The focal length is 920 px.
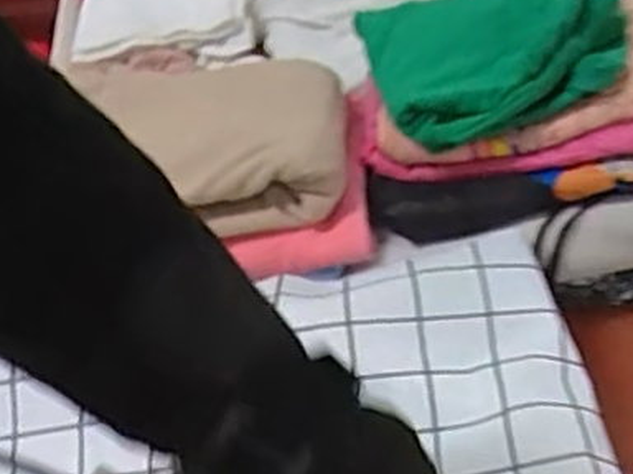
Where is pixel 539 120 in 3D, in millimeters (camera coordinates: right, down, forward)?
(160, -83, 652)

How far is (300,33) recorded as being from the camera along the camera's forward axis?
0.905 m

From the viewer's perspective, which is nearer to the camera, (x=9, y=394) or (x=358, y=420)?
(x=358, y=420)

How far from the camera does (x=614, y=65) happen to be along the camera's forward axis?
0.651 metres

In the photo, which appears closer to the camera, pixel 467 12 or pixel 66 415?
pixel 66 415

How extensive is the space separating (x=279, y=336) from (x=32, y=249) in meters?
0.094

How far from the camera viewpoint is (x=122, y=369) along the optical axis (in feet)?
1.135

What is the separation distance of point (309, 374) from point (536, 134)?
0.371m

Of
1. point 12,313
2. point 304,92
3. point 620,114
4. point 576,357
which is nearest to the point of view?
point 12,313

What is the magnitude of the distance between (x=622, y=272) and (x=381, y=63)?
0.257 meters

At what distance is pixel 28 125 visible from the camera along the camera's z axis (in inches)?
13.11

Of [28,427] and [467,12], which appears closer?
[28,427]

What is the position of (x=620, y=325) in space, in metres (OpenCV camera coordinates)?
(0.238, 0.068, 0.694)

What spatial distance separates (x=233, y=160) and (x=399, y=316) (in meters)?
0.190

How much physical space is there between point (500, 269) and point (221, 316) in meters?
0.332

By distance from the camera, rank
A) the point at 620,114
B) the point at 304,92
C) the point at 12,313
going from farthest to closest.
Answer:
the point at 304,92 → the point at 620,114 → the point at 12,313

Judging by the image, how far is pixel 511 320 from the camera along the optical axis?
0.607m

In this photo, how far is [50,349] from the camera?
35.0cm

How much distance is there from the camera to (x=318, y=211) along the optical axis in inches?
26.80

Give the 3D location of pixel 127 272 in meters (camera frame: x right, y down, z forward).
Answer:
(-0.068, 0.014, 0.345)

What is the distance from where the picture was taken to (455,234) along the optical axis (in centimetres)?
67.3

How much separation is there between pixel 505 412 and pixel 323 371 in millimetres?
248

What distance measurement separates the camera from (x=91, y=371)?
347mm
